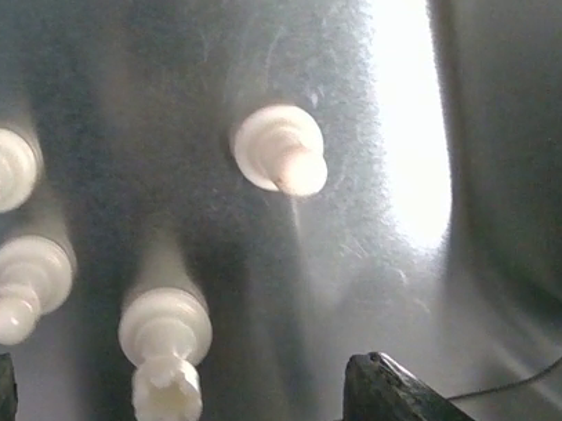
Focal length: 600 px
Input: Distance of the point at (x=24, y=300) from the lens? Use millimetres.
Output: Estimated at 98 millimetres.
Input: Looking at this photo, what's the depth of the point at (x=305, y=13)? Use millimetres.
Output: That's 106 millimetres.
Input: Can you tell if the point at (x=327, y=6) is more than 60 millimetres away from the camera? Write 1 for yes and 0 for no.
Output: 1
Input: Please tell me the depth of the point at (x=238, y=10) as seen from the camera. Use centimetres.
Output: Somewhere near 10.4 centimetres.
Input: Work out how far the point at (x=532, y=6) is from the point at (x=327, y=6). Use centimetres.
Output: The distance is about 3.7 centimetres.
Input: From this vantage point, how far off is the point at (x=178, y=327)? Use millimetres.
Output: The camera is 110 millimetres from the point at (x=178, y=327).
